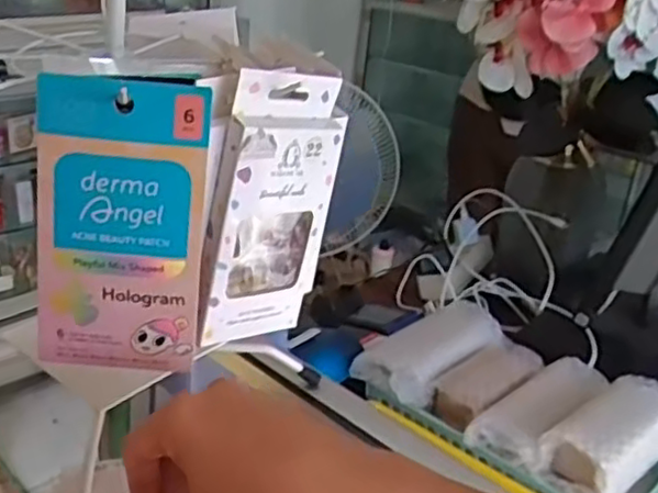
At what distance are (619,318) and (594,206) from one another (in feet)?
0.751

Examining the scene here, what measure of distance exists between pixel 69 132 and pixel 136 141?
0.030 m

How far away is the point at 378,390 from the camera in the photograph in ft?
2.569

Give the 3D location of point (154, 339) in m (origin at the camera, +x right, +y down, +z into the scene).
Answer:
(-0.087, 0.047, 0.364)

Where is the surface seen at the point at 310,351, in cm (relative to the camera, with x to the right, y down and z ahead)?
(-2.4, 12.5, 88.5)

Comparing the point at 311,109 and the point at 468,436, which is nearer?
the point at 311,109

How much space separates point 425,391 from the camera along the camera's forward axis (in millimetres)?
760

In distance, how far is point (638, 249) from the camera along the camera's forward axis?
841 millimetres

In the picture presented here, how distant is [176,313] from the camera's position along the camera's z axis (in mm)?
361

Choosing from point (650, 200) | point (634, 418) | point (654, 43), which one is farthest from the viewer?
point (654, 43)

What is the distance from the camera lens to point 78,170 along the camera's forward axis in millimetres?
330

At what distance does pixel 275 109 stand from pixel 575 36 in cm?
74.5

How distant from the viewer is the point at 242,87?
0.344 meters

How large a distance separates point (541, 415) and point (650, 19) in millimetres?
567

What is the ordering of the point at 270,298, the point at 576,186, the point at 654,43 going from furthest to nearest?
the point at 576,186 → the point at 654,43 → the point at 270,298

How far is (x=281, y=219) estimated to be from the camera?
38.8cm

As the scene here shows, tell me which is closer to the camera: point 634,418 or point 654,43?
point 634,418

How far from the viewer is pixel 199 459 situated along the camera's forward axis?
0.956 ft

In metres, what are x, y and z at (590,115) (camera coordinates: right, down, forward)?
(0.365, -0.185, 1.074)

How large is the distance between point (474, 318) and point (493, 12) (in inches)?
18.97

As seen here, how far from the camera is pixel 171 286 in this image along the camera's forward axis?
35.5 centimetres

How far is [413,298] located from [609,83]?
412 mm

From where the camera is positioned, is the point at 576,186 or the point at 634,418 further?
the point at 576,186
